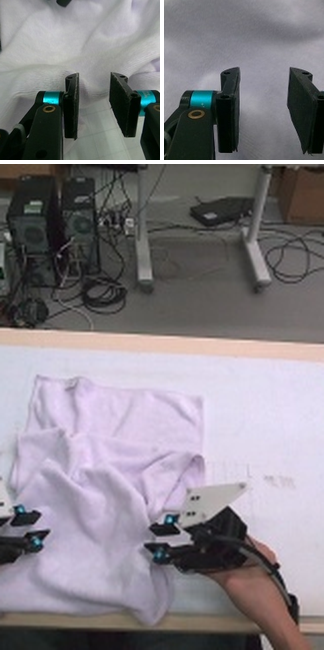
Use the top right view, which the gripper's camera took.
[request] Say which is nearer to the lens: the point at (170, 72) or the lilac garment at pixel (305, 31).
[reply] The point at (170, 72).
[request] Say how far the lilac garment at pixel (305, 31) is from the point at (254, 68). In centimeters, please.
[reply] Approx. 4.8 cm.
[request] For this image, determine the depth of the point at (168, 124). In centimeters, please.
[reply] Approx. 7.0 cm.
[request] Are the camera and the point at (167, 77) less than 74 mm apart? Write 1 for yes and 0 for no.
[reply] 0
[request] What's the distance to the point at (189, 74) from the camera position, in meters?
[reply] Approx. 0.117 m.
